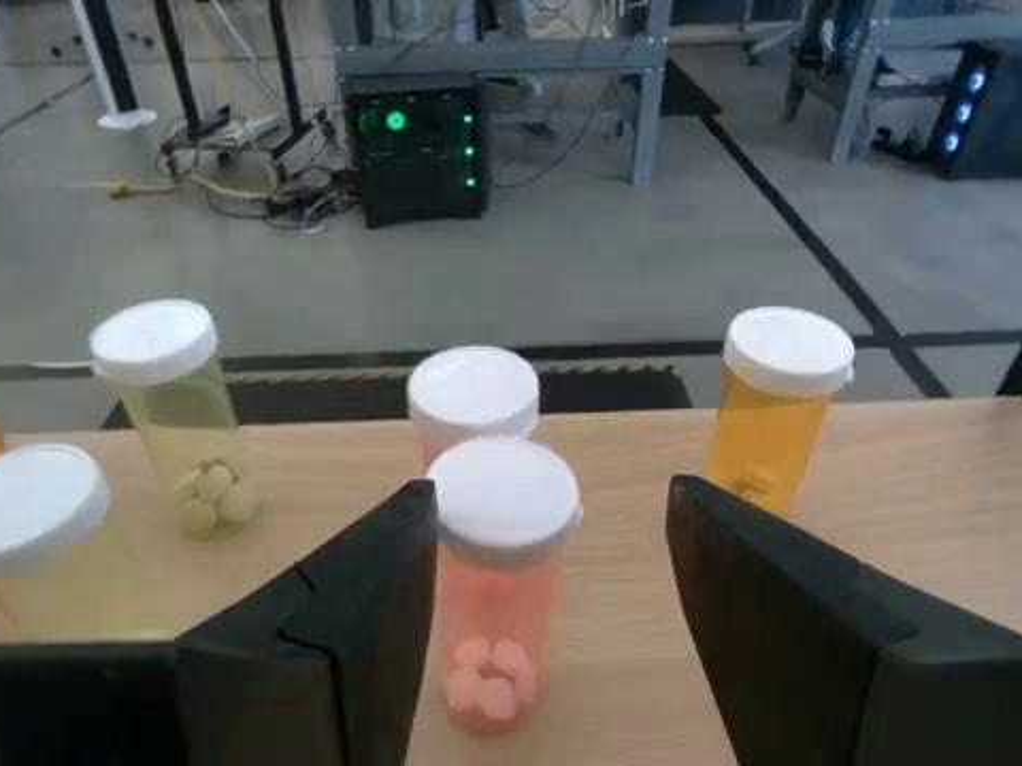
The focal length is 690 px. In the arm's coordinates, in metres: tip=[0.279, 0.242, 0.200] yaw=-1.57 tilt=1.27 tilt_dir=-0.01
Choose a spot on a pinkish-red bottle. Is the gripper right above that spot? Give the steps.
Pinkish-red bottle: at (499, 575)
Where the gripper would land: (547, 549)
Error right in the picture ≈ -0.008 m
Error up in the picture ≈ -0.003 m
Picture right, in the arm's axes = (cos(yaw), sin(yaw)) = (cos(-1.57), sin(-1.57)) = (0.001, -1.000)
Picture up, in the arm's axes = (-sin(yaw), cos(yaw)) = (1.000, 0.001)
Move = error right * picture right + error up * picture up = -0.008 * (0.001, -1.000) + (-0.003) * (1.000, 0.001) = (-0.003, 0.008) m
New position = tip + move = (0.279, 0.242) + (-0.003, 0.008) = (0.276, 0.250) m
Distance to move = sqrt((-0.003)^2 + 0.008^2) = 0.009 m
Lined up (within 0.02 m)? 0.009 < 0.02, so yes
